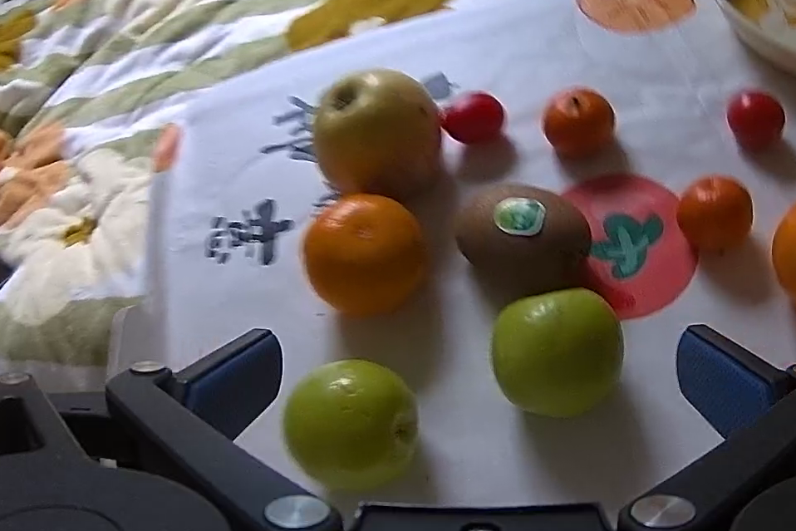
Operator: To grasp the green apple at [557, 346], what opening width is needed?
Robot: ~2.0 inches
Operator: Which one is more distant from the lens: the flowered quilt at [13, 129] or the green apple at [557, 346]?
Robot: the flowered quilt
